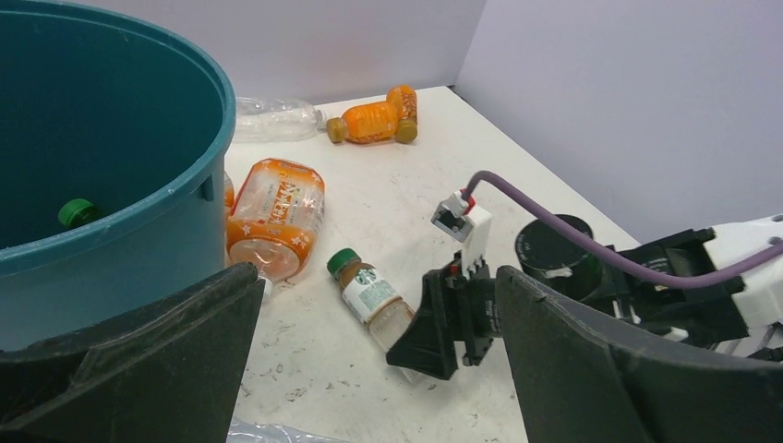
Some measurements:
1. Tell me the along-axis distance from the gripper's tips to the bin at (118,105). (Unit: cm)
20.9
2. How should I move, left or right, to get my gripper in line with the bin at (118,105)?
left
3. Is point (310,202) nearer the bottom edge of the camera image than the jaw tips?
no
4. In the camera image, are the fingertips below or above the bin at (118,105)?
below
